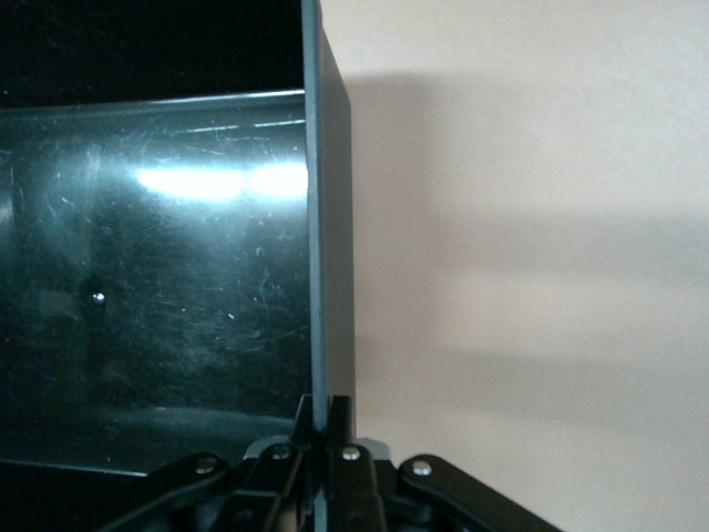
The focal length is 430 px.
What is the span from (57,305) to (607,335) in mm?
321

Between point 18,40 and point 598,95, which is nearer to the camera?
point 18,40

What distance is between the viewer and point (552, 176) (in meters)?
0.212

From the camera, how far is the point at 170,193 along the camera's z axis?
239mm

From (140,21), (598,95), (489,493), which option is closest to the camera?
(489,493)

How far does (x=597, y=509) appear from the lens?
0.833 feet

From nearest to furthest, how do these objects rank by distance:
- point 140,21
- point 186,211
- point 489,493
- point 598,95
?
point 489,493, point 140,21, point 598,95, point 186,211

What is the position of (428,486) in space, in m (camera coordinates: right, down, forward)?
(0.017, 0.053, 0.103)

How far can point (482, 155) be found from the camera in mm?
215

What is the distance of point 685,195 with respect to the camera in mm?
204

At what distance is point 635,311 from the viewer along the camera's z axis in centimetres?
22.2

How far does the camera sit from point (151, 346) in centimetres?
25.5

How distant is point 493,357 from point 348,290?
0.354ft

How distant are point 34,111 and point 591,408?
1.183ft

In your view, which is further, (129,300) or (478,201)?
(129,300)

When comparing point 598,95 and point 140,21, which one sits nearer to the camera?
point 140,21

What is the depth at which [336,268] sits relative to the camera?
0.483 ft

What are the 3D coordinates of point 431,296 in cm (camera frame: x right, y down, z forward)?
(4.1, 1.6, 23.8)

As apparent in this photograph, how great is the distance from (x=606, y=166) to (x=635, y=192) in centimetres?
1.9

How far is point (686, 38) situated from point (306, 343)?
0.755 feet

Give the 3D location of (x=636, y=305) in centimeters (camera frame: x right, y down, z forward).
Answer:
(14.5, 2.0, 22.1)

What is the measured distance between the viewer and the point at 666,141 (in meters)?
0.200

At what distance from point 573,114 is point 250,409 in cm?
23.1
